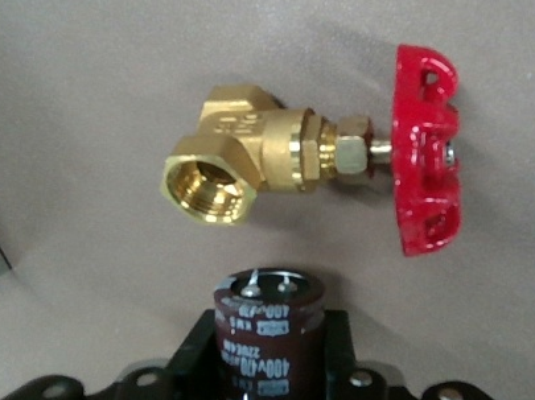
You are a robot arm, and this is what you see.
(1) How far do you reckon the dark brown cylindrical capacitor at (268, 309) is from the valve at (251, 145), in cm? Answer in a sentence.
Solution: The segment joining the dark brown cylindrical capacitor at (268, 309) and the valve at (251, 145) has a length of 4.0 centimeters.
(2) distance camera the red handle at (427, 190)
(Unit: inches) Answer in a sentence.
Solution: From where the picture was taken, the red handle at (427, 190) is about 4.3 inches away.
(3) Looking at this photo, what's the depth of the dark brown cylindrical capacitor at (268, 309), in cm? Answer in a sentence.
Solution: The z-distance from the camera to the dark brown cylindrical capacitor at (268, 309) is 12.3 centimeters.
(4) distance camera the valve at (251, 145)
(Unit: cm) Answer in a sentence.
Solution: In this image, the depth of the valve at (251, 145) is roughly 13.0 centimeters.
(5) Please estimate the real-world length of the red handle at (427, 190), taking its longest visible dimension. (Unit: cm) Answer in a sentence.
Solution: The true length of the red handle at (427, 190), not its pixel size, is 4.6 centimeters.
